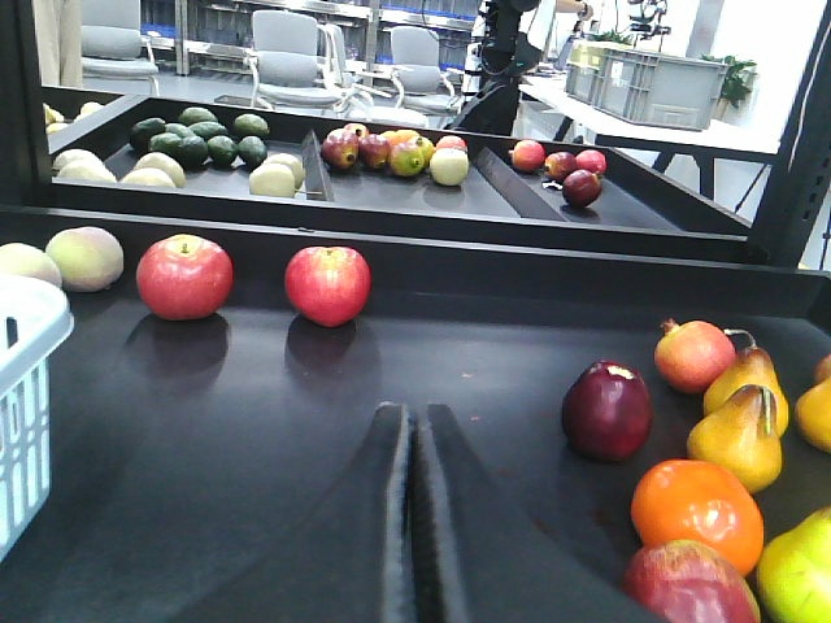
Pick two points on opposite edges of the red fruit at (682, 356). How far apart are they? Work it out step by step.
Real size ≈ 7.6 cm
Opposite edges: (664, 376), (714, 325)
Size in the image = √((714 − 664)² + (376 − 325)²) = 71 px
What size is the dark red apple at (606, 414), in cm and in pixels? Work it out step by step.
Real size ≈ 8.4 cm
Opposite edges: (594, 457), (621, 365)
Size in the image = √((621 − 594)² + (457 − 365)²) = 96 px
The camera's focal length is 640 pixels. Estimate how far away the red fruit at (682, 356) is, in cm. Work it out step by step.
Depth = focal length × real size ÷ size in the image = 640 × 7.6 ÷ 71 = 68.5 cm
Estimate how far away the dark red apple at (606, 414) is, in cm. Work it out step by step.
Depth = focal length × real size ÷ size in the image = 640 × 8.4 ÷ 96 = 56.0 cm
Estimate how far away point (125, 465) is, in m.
0.500
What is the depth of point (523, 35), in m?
2.362
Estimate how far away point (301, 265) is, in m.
0.719
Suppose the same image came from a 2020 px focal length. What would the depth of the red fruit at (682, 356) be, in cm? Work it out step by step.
Depth = focal length × real size ÷ size in the image = 2020 × 7.6 ÷ 71 = 216.2 cm
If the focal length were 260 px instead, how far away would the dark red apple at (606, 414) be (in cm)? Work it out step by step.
Depth = focal length × real size ÷ size in the image = 260 × 8.4 ÷ 96 = 22.8 cm
